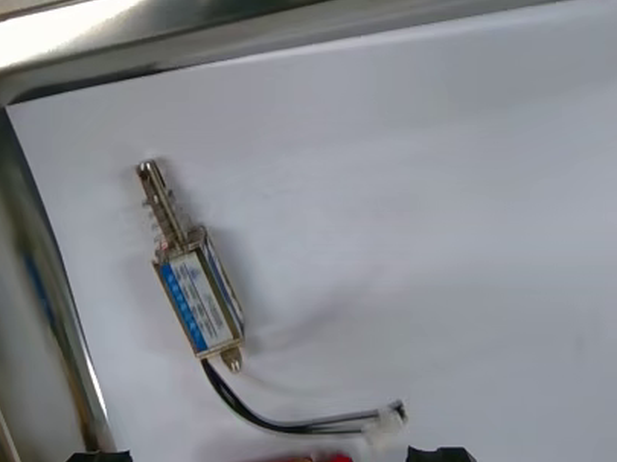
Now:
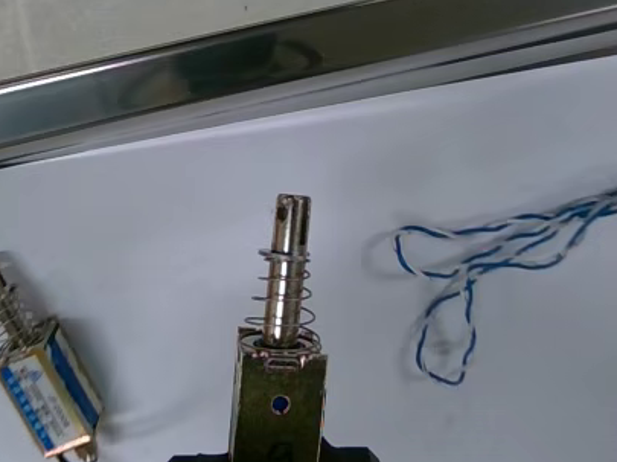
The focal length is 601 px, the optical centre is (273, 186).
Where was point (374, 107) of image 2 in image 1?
[517, 21]
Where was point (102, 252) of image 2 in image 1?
[252, 161]
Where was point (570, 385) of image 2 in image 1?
out of view
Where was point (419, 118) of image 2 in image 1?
[561, 33]
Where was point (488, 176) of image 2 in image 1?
out of view
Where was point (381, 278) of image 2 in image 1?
[517, 194]
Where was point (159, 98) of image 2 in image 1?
out of view
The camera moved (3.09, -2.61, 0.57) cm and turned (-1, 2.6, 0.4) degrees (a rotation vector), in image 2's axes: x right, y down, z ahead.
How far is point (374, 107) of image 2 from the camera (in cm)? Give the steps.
In image 1: (517, 21)
Lens distortion: small
With the camera's turn undone = (517, 21) rotated by (1, -2.6, -0.4) degrees = (486, 11)
Parallax in x = 486 - 374 = 112 px
Pixels from centre = 486 - 273 = 213 px
Depth = (focal length * move right - pixels from centre * move ahead) / parallax = (601 * 3.09 - 213 * 0.57) / 112 = (1857.09 - 121.41) / 112 = 1735.68 / 112 = 15.5 cm
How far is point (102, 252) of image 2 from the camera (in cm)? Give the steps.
In image 1: (252, 161)
Lens distortion: small
With the camera's turn undone = (252, 161) rotated by (1, -2.6, -0.4) degrees = (224, 151)
Parallax in x = 224 - 102 = 122 px
Pixels from centre = 224 - 273 = -49 px
Depth = (focal length * move right - pixels from centre * move ahead) / parallax = (601 * 3.09 - (-49) * 0.57) / 122 = (1857.09 - (-27.93)) / 122 = 1885.02 / 122 = 15.5 cm
